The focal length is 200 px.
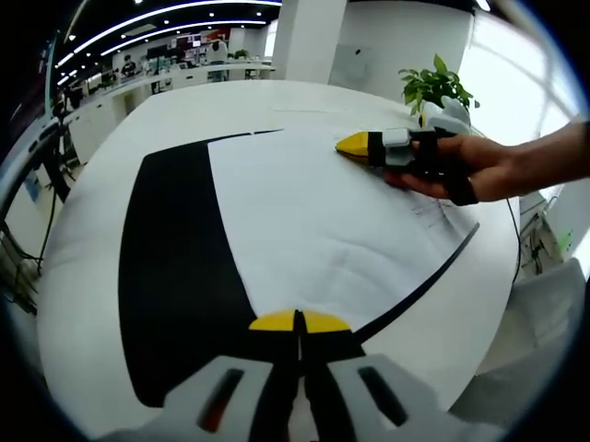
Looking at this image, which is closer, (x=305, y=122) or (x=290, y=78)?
(x=305, y=122)

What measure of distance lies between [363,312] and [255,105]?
49.1cm

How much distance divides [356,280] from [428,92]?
86.6cm

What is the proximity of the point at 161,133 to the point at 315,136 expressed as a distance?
29.6cm

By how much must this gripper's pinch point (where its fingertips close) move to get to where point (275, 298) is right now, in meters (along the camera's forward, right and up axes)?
(0.010, -0.018, 0.005)

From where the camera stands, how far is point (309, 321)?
93 millimetres

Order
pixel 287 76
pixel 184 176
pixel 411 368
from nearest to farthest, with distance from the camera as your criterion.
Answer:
pixel 411 368, pixel 184 176, pixel 287 76

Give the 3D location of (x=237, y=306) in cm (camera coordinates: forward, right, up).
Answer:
(12.0, -4.1, -5.9)

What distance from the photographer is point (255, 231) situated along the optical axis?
0.162 meters

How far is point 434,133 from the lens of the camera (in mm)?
155

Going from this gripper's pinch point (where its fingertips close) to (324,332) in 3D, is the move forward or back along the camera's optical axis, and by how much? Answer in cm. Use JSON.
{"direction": "back", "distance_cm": 3.1}

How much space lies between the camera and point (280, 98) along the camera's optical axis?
1.636ft

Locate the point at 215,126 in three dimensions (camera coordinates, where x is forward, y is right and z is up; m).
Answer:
(0.309, -0.152, 0.176)

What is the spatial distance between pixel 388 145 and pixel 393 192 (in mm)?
64

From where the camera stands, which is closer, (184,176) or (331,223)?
(331,223)

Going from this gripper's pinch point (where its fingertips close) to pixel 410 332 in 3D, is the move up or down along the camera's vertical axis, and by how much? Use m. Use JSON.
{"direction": "down", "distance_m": 0.032}

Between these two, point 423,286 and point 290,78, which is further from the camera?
point 290,78

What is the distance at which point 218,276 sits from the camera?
13.2 cm

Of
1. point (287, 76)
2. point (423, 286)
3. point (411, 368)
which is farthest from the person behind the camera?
point (287, 76)

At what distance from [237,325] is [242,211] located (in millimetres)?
102

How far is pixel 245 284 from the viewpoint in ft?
0.426

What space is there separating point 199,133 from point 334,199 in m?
0.264

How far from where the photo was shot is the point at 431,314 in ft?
0.422

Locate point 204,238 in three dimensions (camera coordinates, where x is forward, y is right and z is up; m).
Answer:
(0.152, -0.079, -0.015)

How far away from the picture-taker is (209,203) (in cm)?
17.9

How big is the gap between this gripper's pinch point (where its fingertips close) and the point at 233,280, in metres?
0.055

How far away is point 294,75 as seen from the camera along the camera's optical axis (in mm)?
2199
